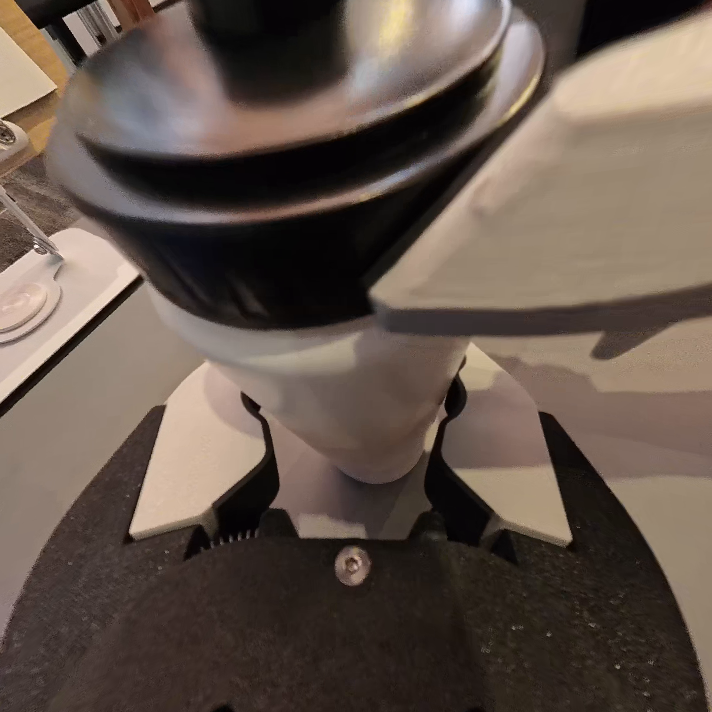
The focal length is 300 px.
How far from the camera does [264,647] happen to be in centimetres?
4.1

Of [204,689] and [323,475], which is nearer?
[204,689]

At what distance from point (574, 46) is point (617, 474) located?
22.1 centimetres

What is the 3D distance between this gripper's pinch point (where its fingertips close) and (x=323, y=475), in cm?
11.3

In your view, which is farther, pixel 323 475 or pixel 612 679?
pixel 323 475

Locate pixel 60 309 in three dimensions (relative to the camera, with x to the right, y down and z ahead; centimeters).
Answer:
(-30.6, -4.9, 31.0)

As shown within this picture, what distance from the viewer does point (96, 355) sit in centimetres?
28.1

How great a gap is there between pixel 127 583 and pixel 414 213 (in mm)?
73

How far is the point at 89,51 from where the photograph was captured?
2.688 m

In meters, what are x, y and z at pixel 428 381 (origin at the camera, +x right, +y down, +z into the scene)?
(0.017, 0.006, 0.070)

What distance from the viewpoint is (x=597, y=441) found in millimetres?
199

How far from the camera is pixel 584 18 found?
6.8 centimetres

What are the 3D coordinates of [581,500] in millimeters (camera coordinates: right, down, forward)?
(49, 31, 64)

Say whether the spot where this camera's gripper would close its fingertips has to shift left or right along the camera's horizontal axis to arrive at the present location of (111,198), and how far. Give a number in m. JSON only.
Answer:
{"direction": "left", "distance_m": 0.026}

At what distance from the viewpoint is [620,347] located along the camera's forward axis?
0.730 ft

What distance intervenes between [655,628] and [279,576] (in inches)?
2.34

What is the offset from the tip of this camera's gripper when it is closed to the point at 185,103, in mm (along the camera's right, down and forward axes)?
(-19, -22, -110)

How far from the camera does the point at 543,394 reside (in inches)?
8.57

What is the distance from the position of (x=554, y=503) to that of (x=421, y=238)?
63mm

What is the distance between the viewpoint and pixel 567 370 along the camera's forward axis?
0.734 feet

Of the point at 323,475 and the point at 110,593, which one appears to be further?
the point at 323,475

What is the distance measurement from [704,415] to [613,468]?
0.244ft

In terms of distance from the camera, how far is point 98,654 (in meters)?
0.040

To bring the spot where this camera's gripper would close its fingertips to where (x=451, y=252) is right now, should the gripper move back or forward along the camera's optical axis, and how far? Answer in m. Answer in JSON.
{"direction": "back", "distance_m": 0.109}

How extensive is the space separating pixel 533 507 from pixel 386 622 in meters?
0.039
